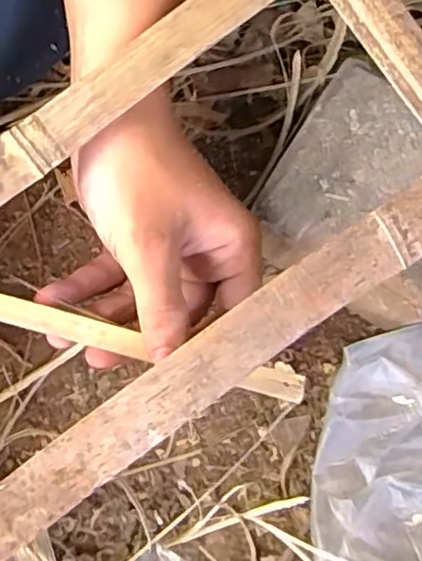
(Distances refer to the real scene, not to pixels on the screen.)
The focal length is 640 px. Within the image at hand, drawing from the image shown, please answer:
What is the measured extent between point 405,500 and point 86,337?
0.17 metres

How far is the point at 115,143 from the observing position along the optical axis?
253mm

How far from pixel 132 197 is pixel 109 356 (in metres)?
0.07

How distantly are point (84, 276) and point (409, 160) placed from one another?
6.46 inches

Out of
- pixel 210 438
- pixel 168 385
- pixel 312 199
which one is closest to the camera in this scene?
pixel 168 385

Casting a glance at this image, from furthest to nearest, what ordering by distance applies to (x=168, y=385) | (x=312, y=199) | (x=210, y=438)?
(x=210, y=438), (x=312, y=199), (x=168, y=385)

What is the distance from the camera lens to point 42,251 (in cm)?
33.8

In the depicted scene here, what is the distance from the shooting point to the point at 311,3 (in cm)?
39.0

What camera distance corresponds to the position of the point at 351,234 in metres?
0.25

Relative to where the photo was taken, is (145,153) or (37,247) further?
(37,247)

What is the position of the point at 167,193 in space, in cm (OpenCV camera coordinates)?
(-1.8, -3.5, 25.3)

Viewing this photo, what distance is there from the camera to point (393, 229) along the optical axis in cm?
24.8

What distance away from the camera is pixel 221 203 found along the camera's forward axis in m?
0.27

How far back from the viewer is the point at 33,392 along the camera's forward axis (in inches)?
12.84

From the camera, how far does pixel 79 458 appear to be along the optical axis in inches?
9.51

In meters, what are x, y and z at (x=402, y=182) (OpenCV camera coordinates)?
(0.090, -0.047, 0.310)

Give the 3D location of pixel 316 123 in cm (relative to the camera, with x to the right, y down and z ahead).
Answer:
(5.1, -7.6, 31.3)

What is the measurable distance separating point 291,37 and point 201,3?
0.492ft

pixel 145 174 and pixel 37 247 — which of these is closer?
pixel 145 174

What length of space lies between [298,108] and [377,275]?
0.468 feet

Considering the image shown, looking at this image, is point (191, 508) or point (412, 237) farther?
point (191, 508)

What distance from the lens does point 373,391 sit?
0.32 m

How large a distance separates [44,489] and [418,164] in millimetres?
224
